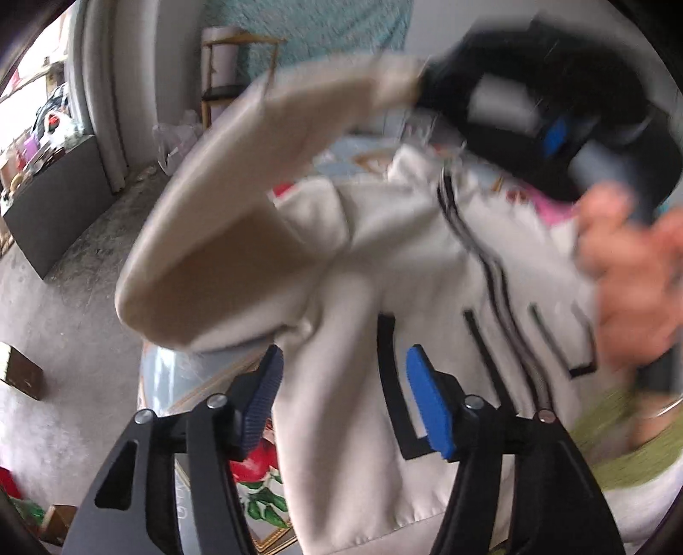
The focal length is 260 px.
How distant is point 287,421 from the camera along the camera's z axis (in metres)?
0.157

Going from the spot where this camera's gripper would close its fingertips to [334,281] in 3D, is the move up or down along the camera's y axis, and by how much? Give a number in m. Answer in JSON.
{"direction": "up", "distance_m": 0.039}

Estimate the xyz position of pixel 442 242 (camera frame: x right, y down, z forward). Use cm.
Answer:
(12.6, -5.4, 30.5)

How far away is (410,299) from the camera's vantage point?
23.7cm

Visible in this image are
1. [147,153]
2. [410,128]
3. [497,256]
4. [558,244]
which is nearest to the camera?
[497,256]

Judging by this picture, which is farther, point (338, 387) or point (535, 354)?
point (535, 354)

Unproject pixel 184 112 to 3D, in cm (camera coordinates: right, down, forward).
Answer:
(-93.0, -103.3, 109.0)

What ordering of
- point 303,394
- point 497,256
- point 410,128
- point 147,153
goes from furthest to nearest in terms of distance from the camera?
point 410,128 > point 147,153 > point 497,256 > point 303,394

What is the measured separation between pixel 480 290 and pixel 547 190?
0.211m

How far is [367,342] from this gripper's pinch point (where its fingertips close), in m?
0.082

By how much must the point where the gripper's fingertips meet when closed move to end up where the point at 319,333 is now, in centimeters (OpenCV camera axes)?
(-1.7, 0.2, 6.8)

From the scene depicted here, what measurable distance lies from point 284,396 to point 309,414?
22 mm

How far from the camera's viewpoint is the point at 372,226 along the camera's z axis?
29.2 cm

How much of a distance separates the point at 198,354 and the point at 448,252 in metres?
0.285

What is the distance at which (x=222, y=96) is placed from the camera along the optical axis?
2.819 ft

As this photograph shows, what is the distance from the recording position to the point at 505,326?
9.86 inches

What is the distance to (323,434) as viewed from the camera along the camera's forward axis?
0.516 feet

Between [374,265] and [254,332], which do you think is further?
[374,265]

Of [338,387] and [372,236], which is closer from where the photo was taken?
[338,387]

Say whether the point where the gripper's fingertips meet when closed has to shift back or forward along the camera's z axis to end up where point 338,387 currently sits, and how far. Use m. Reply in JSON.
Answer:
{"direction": "forward", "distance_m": 0.051}

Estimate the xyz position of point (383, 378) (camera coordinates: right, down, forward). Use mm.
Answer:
(34, 74, 197)

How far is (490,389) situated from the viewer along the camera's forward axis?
0.647 feet

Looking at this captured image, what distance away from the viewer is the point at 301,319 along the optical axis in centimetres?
20.4

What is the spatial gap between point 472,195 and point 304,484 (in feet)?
1.529

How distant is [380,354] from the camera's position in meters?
0.208

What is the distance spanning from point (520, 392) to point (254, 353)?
24.4cm

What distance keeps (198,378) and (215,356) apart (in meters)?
0.024
